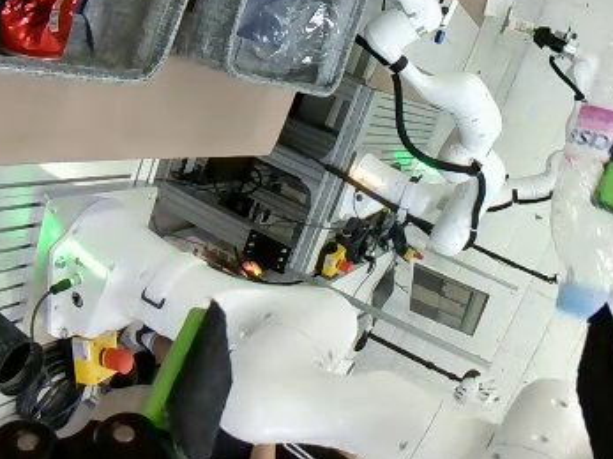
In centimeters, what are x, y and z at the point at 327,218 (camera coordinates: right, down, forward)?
(6.4, -3.4, 194.7)

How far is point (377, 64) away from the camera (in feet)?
6.270

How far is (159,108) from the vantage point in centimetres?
68.5

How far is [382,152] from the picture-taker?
2.087 m

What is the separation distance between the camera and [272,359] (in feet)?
2.329

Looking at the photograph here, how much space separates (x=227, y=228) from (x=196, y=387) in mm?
1943

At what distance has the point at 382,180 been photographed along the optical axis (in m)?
1.954

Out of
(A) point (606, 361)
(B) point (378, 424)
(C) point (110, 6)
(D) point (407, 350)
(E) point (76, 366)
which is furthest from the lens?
(D) point (407, 350)

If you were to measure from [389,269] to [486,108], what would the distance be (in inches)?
54.28

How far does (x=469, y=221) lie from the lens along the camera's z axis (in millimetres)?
1775

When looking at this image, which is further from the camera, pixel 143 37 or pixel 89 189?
pixel 89 189

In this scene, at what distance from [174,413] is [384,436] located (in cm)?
62.3

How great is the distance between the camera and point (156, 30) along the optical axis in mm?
512

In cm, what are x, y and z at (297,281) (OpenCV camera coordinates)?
(-2.9, 16.6, 203.3)

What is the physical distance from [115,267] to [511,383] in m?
3.117

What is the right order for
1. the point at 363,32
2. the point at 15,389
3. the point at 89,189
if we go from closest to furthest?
the point at 15,389, the point at 89,189, the point at 363,32

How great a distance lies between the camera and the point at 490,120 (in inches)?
61.94

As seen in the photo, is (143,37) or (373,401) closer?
(143,37)

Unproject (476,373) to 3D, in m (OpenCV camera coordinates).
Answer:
(0.873, 0.769, 3.237)

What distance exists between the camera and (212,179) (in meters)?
2.353

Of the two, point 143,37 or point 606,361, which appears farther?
point 143,37

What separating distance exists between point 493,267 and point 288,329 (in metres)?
2.862

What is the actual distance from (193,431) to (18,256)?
75.8 cm
